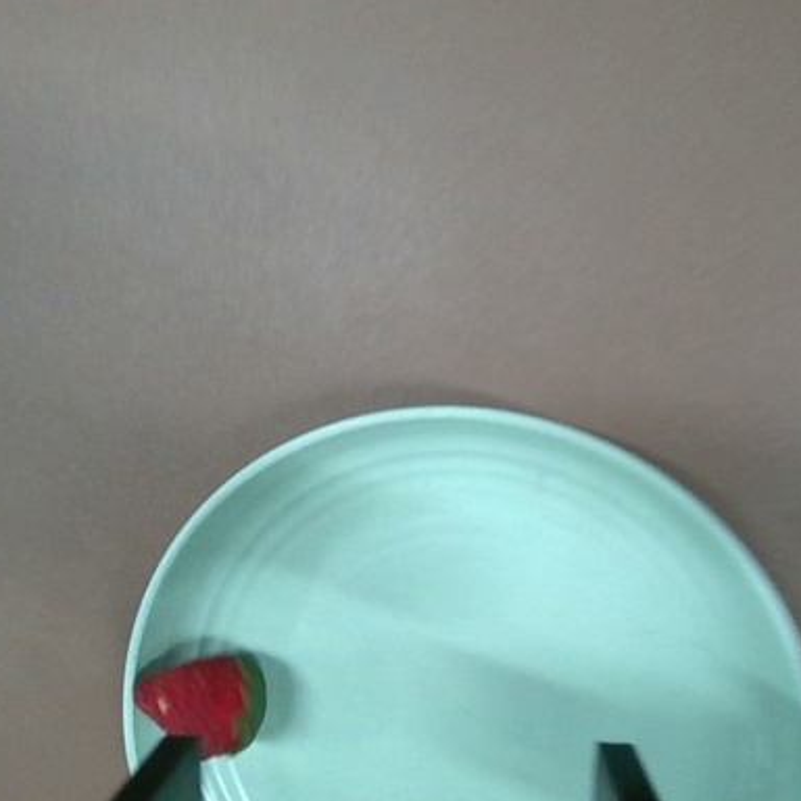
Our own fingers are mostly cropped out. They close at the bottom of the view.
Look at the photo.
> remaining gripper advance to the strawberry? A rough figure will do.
0.08 m
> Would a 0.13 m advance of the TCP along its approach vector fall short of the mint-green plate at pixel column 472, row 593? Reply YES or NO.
NO
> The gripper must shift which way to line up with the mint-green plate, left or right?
Right
